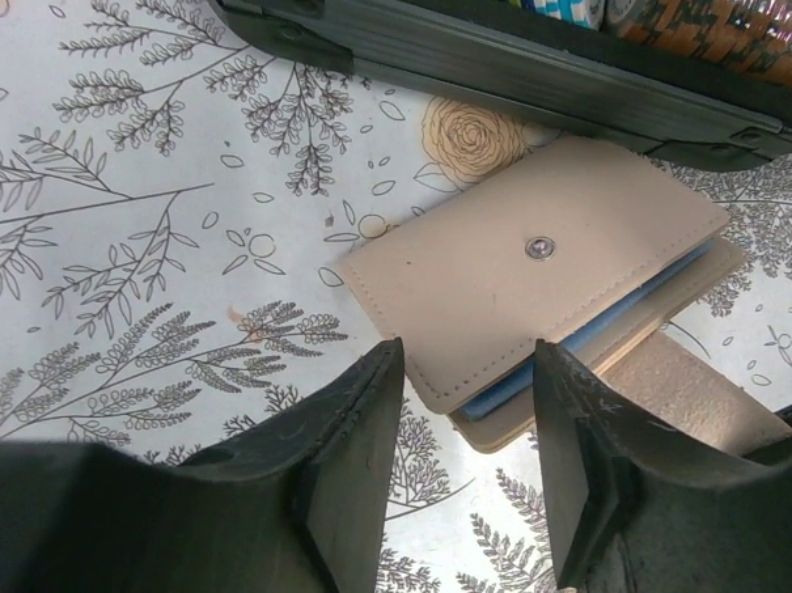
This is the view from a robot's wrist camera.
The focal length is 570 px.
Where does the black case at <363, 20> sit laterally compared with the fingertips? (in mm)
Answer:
left by 30 millimetres
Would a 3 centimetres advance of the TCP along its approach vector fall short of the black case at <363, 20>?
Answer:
yes
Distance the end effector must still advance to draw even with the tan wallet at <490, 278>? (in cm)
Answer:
2.5 centimetres
